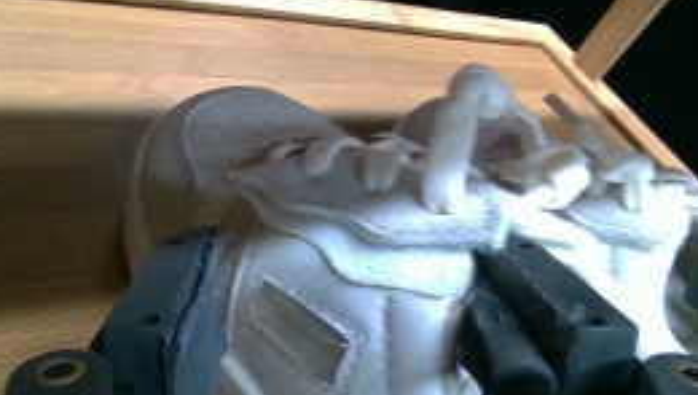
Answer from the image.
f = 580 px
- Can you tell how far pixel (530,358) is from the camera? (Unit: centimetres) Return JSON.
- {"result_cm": 7.8}
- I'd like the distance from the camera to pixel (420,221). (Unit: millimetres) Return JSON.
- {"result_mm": 94}
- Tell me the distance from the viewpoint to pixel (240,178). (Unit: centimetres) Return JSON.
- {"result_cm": 10.5}
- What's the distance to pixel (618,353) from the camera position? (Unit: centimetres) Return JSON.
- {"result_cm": 7.4}
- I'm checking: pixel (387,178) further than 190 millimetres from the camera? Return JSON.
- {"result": false}
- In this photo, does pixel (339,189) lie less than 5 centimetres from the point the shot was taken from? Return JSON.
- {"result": false}
